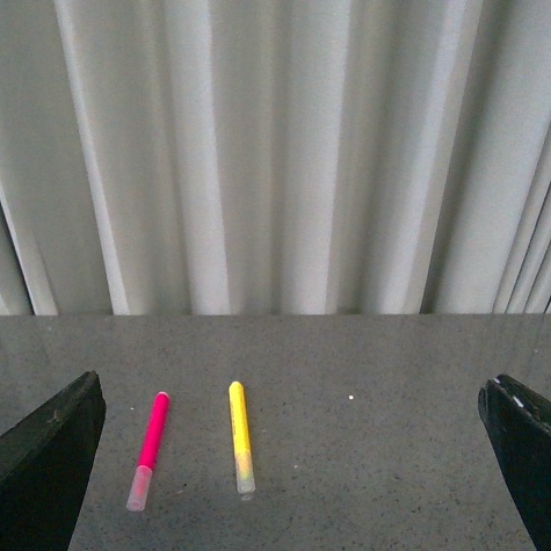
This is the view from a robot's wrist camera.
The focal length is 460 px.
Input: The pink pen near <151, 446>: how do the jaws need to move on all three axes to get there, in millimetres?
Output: Left by 101 millimeters / down by 285 millimeters / forward by 228 millimeters.
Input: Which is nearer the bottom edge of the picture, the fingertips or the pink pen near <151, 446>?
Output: The pink pen near <151, 446>.
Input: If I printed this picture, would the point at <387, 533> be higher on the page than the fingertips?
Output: No.
